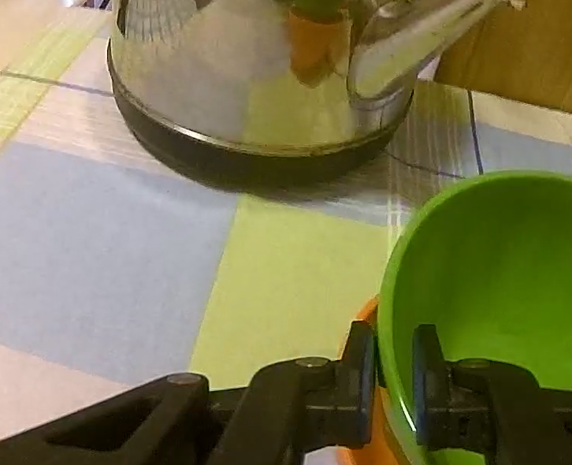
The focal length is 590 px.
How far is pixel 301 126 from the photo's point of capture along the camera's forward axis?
1.135 feet

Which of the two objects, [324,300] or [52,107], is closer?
[324,300]

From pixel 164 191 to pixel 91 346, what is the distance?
12.0cm

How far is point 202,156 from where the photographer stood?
1.191 feet

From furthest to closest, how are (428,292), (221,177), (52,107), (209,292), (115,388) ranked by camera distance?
(52,107) → (221,177) → (209,292) → (115,388) → (428,292)

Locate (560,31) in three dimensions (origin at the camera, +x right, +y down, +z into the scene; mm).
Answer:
(240, -180, 462)

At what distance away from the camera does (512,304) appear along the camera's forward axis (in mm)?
222

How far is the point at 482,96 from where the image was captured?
0.51 metres

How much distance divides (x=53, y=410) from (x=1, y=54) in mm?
1016

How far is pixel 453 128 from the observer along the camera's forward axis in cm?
47.0

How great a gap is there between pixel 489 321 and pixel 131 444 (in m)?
0.18

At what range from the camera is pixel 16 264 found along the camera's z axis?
31.4cm

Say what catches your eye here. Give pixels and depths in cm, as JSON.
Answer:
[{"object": "steel kettle", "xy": [278, 8], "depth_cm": 29.6}, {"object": "checked desk", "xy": [58, 245], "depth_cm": 32.9}]

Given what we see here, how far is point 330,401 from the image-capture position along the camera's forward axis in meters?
0.10

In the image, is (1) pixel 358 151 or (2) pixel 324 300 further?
(1) pixel 358 151

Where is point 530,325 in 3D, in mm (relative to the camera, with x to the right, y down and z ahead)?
(98, 39, 223)

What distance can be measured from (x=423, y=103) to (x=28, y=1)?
3.652 ft

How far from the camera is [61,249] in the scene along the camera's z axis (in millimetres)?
327
